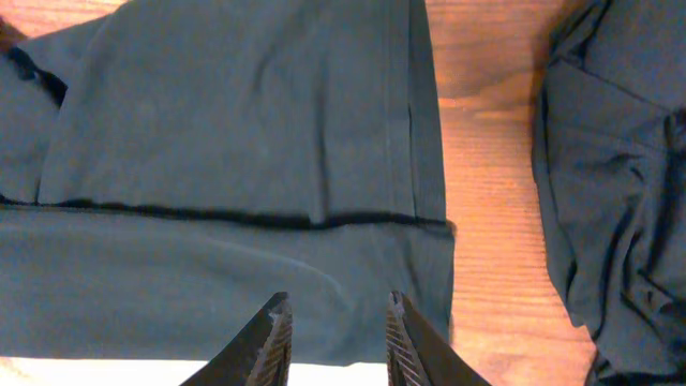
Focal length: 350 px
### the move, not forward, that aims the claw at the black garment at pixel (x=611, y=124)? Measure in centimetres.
That's 17.6 cm right and 1.7 cm up.

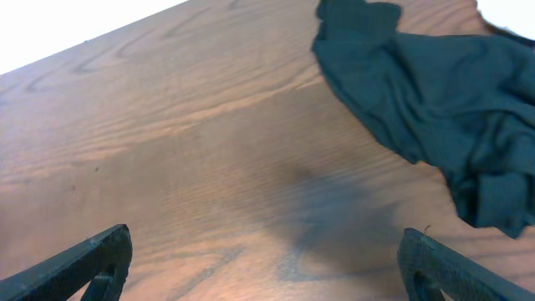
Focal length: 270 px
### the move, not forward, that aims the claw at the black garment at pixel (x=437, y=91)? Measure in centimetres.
That's 16.9 cm right and 1.3 cm up.

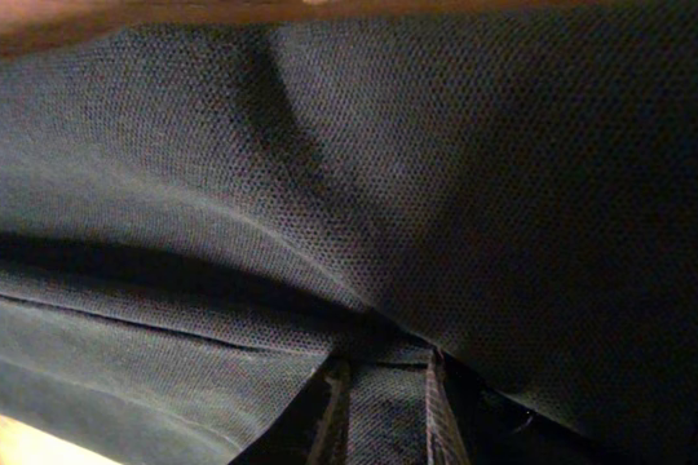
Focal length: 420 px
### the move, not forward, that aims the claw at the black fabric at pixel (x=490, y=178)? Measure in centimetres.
That's 1.6 cm right and 5.1 cm up.

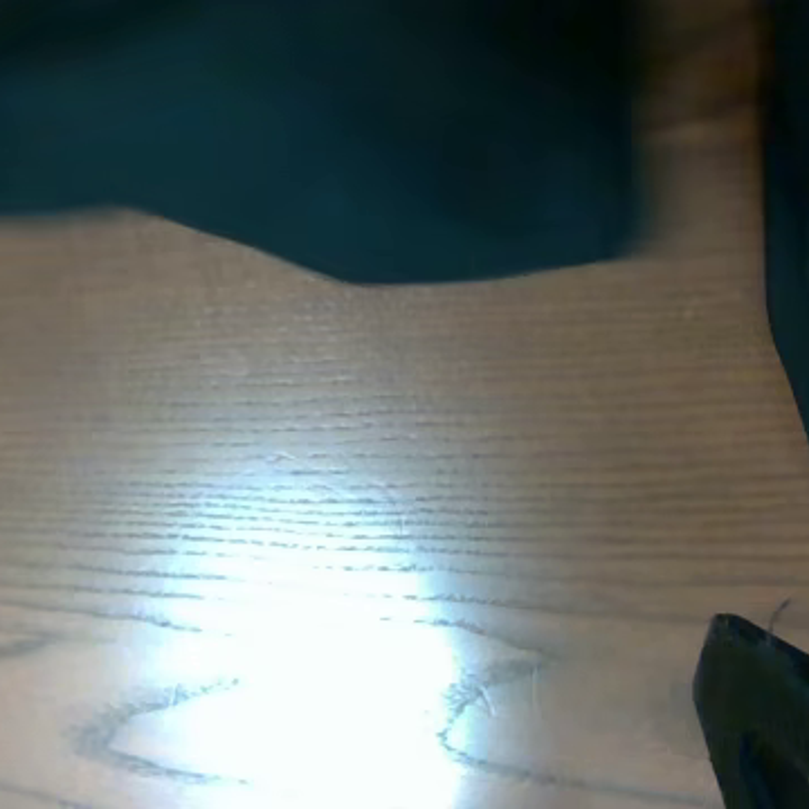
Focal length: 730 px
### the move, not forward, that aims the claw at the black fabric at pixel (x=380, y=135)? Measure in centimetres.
That's 1.3 cm right and 5.1 cm up.

